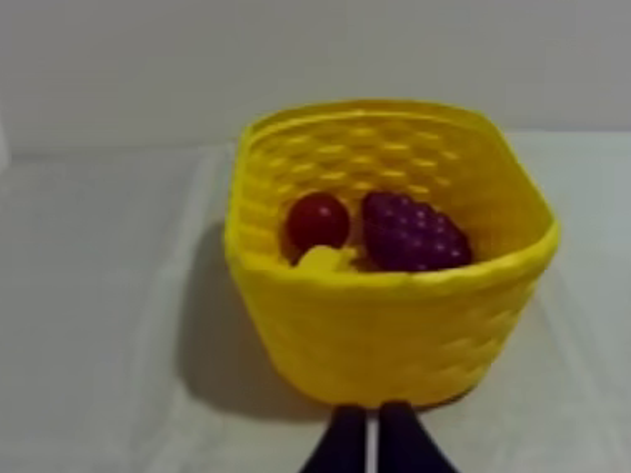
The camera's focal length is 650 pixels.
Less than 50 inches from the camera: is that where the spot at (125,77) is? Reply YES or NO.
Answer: YES
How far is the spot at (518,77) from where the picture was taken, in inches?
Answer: Maybe 27.2 inches.
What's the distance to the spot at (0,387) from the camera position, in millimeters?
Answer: Roughly 427 millimeters from the viewpoint.
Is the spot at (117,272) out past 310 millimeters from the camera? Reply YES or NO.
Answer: YES
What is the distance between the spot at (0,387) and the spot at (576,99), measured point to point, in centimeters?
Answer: Around 66.2 centimeters, point to point.
